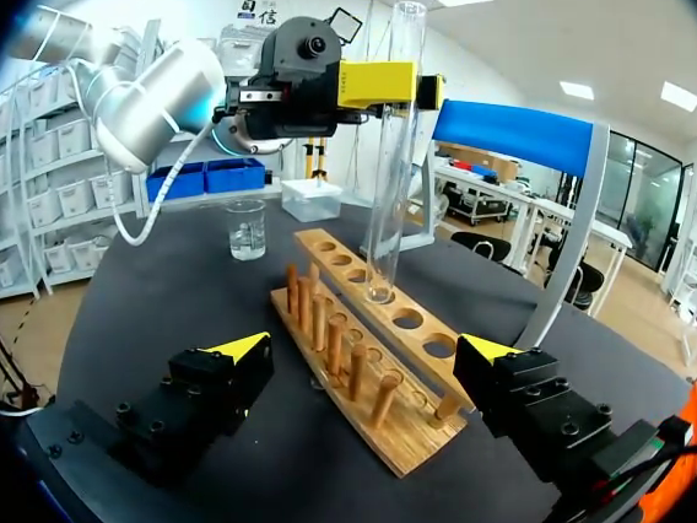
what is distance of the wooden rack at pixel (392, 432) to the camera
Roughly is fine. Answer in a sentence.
It's 0.16 m away.
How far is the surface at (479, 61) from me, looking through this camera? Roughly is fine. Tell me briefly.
About 2.79 m from the camera.
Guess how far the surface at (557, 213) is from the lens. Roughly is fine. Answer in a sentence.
The depth is 1.23 m.
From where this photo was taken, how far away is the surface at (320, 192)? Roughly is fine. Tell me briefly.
0.54 m or so.
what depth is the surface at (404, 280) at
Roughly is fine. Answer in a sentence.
I'd estimate 0.37 m.
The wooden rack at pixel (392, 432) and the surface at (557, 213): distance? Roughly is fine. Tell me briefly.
About 1.73 m apart.
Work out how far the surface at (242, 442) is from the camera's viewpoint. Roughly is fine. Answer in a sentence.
I'd estimate 0.15 m.
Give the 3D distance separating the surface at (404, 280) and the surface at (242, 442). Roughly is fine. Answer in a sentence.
My estimate is 0.30 m.
